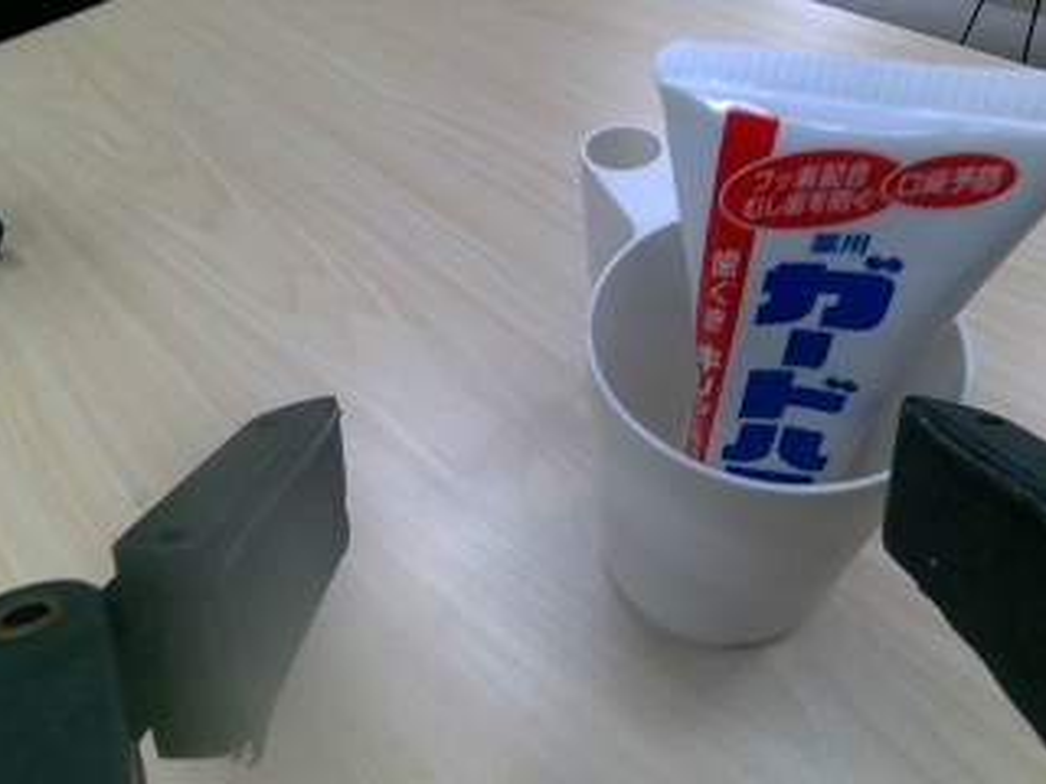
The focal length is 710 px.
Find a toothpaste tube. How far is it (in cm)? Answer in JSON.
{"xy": [871, 171], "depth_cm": 9.9}
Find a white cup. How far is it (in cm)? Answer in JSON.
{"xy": [727, 547], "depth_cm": 14.1}
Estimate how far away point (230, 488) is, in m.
0.07
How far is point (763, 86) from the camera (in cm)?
9.9
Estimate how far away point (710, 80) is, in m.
0.10
